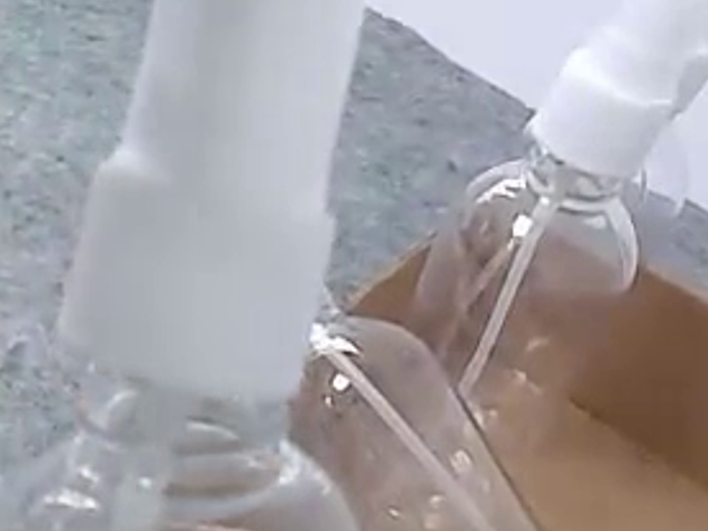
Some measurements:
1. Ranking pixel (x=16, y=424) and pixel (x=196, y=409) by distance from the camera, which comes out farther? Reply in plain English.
Pixel (x=16, y=424) is farther.
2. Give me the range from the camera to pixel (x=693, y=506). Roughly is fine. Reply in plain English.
It's roughly 320 mm from the lens.
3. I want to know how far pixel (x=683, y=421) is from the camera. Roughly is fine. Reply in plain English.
I'd estimate 327 mm.
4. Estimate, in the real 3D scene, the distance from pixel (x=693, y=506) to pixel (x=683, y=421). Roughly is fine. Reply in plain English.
It's about 23 mm.
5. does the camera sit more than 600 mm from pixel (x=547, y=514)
No
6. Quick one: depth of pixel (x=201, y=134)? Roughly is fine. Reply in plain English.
Maybe 106 mm.
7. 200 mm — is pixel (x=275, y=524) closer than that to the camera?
Yes
